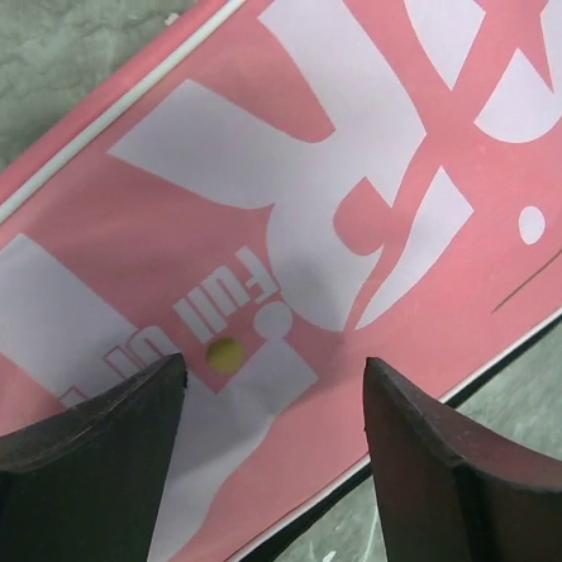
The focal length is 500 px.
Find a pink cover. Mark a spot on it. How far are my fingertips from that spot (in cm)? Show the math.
Where the fingertips would meet: pixel (268, 365), depth: about 14.9 cm
Pink cover: pixel (395, 180), depth: about 17.8 cm
Forward = object depth - fingertip depth = 17.8 - 14.9 = 2.9 cm
Right of the fingertips: about 4.5 cm
Down from the fingertips: about -6.3 cm
Straight-line distance = sqrt(forward^2 + right^2 + down^2) = sqrt(2.9^2 + 4.5^2 + (-6.3)^2) = 8.3 cm
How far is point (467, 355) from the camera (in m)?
0.230
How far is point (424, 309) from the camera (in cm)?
20.7
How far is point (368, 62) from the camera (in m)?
0.160
